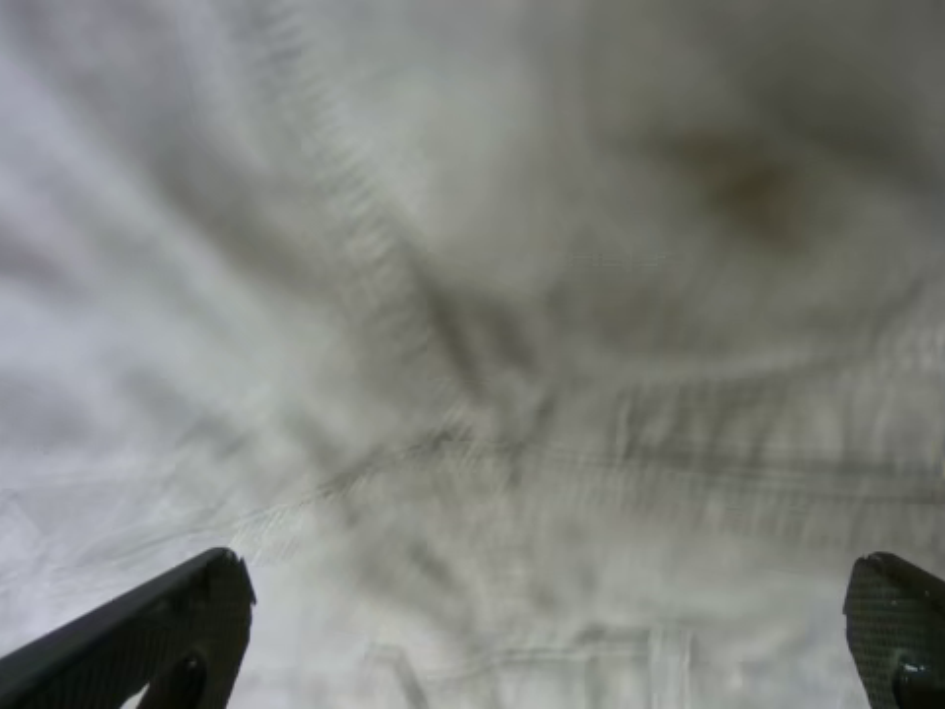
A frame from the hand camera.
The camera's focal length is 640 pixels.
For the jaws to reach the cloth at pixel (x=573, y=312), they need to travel 0.2 inches right, 0.9 inches up and 2.2 inches forward.
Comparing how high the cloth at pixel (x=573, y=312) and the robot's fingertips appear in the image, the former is higher.
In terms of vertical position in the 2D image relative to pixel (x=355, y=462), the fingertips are further down.
